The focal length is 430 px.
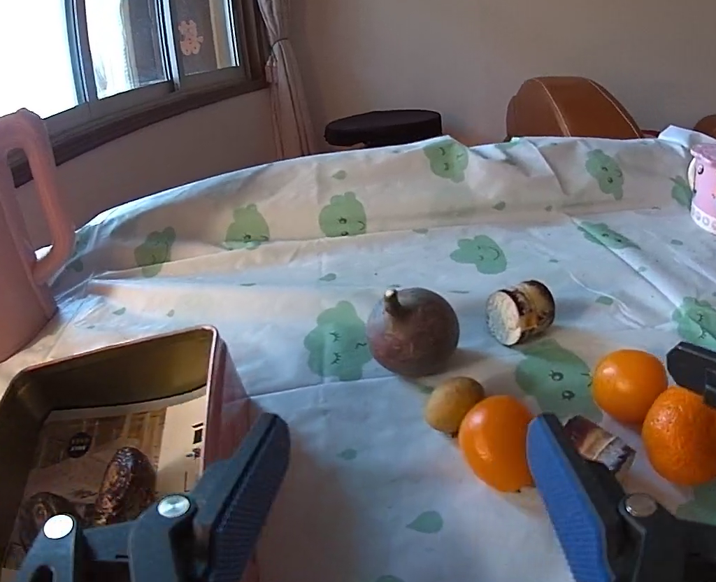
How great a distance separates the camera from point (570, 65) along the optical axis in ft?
6.502

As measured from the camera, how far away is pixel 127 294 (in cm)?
35.1

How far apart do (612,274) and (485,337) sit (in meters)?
0.128

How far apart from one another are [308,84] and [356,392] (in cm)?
253.0

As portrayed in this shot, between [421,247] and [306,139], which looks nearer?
[421,247]

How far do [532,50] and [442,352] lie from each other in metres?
2.459

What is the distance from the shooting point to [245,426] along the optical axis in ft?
0.666

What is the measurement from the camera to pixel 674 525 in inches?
2.03

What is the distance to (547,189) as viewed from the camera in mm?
390

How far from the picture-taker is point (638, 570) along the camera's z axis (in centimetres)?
4.4

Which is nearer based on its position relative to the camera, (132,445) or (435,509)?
(435,509)

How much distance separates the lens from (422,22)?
208.3cm

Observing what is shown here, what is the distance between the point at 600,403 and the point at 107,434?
0.269m

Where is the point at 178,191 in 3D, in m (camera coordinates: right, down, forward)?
(-0.195, -0.108, 0.426)

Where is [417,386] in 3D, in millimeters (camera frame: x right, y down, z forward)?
(31, 50, 220)

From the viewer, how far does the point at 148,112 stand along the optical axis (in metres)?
1.358

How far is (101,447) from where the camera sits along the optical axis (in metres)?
0.204

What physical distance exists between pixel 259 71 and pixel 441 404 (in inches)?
93.17

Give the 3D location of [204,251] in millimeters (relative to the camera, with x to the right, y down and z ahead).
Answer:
(-144, -37, 382)

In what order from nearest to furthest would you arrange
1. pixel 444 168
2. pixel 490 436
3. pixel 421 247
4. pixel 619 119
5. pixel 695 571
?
pixel 695 571, pixel 490 436, pixel 421 247, pixel 444 168, pixel 619 119

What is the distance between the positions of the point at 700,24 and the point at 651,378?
9.376ft

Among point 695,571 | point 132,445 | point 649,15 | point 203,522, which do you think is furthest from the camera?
point 649,15

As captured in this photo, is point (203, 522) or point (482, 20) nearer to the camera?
point (203, 522)
